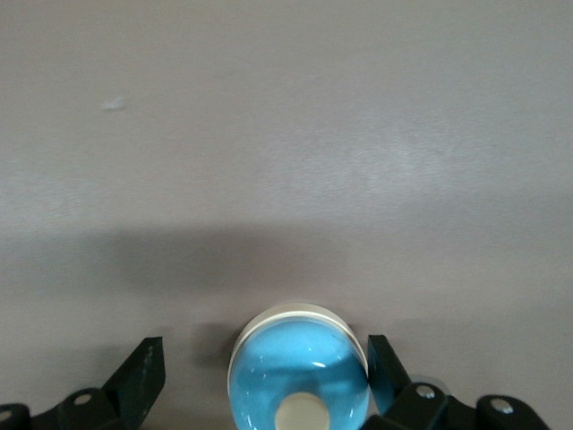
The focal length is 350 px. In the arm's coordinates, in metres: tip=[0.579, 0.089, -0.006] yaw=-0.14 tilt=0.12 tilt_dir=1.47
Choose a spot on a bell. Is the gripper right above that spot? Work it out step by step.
Bell: at (298, 373)
Spot straight below the gripper: (265, 342)
Gap right in the picture ≈ 0.015 m
Gap up in the picture ≈ 0.002 m
Picture right, in the arm's axes = (cos(yaw), sin(yaw)) = (cos(-0.14), sin(-0.14)) = (0.990, -0.140)
Picture up, in the arm's axes = (-sin(yaw), cos(yaw)) = (0.140, 0.990)
Move = gap right × picture right + gap up × picture up = 0.015 × (0.990, -0.140) + 0.002 × (0.140, 0.990) = (0.015, 0.000) m
Target = tip + move = (0.579, 0.089) + (0.015, 0.000) = (0.594, 0.089) m
Length of the move = √(0.015² + 0.000²) = 0.015 m
Lined up (within 0.02 m)? 0.015 < 0.02, so yes
